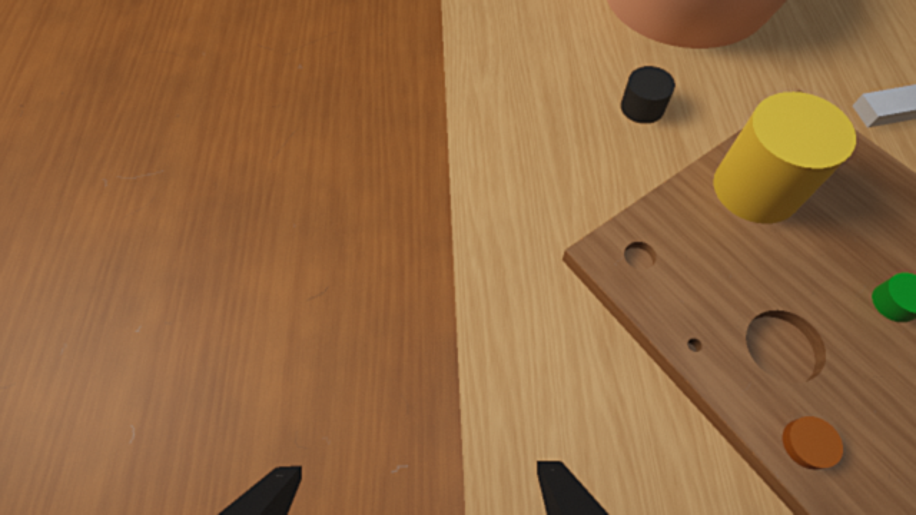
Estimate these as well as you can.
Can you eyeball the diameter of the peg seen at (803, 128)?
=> 45 mm
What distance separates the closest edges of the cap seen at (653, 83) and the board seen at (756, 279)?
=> 38 mm
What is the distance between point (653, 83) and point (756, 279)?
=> 128 mm
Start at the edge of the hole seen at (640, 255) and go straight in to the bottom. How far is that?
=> 7 mm
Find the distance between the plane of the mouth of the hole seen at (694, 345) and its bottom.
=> 8 mm
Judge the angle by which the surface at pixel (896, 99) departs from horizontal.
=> 0°
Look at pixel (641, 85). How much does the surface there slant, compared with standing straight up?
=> 90°
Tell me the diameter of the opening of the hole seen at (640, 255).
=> 16 mm
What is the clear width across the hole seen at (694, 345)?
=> 7 mm
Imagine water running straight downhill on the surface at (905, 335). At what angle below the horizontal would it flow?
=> 0°
